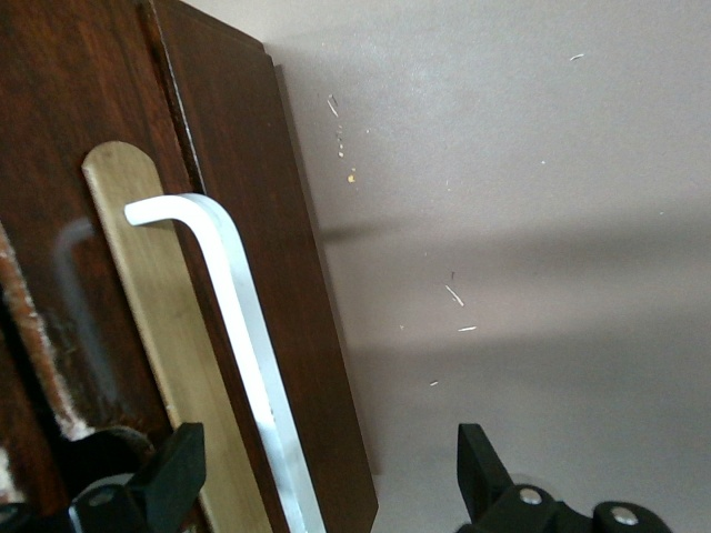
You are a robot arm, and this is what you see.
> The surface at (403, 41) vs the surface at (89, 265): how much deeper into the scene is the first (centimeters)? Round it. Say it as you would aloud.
twelve centimetres
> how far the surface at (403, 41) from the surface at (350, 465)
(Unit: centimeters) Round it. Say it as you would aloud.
twenty-seven centimetres
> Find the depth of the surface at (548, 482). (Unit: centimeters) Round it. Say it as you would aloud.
twenty-nine centimetres
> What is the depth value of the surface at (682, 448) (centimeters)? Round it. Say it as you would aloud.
twenty-six centimetres
